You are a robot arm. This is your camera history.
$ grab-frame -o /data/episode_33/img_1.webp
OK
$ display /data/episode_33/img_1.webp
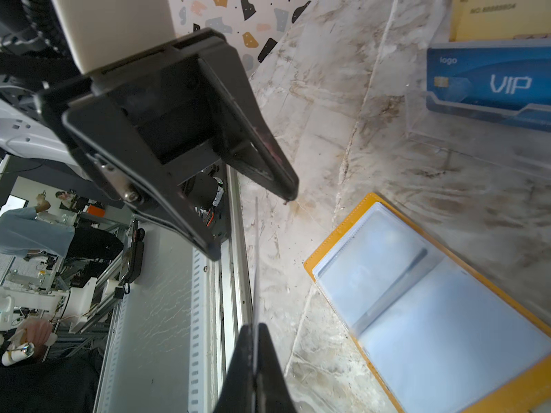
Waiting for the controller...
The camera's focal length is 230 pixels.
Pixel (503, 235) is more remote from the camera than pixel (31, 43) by 0.047 meters.
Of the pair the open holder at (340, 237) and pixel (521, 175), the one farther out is the open holder at (340, 237).
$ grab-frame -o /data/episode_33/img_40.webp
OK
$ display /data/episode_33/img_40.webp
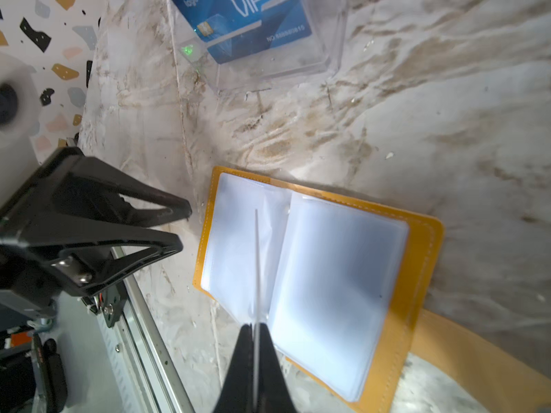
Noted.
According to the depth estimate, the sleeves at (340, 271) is 0.132 meters from the camera.
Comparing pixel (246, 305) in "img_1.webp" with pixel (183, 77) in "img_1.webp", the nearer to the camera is pixel (183, 77) in "img_1.webp".
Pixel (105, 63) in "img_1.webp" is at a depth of 0.108 meters.
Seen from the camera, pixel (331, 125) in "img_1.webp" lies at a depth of 0.312 meters.
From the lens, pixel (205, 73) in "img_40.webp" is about 0.206 meters away.
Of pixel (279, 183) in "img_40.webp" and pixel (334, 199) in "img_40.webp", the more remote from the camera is pixel (279, 183) in "img_40.webp".
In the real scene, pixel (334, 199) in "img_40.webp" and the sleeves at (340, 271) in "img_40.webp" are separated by 0.037 meters, point to point.
